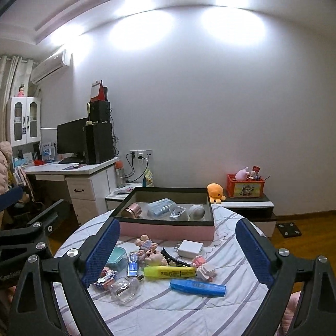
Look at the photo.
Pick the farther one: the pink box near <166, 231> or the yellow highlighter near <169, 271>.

pink box

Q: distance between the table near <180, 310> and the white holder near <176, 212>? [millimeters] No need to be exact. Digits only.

286

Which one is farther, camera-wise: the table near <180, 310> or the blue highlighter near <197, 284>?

blue highlighter

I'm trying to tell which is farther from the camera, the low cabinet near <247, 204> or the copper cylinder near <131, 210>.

low cabinet

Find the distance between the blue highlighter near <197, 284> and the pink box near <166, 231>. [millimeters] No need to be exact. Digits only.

165

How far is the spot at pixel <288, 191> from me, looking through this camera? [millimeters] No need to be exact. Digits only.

1338

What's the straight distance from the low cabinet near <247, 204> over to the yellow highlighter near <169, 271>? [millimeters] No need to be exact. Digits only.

1072

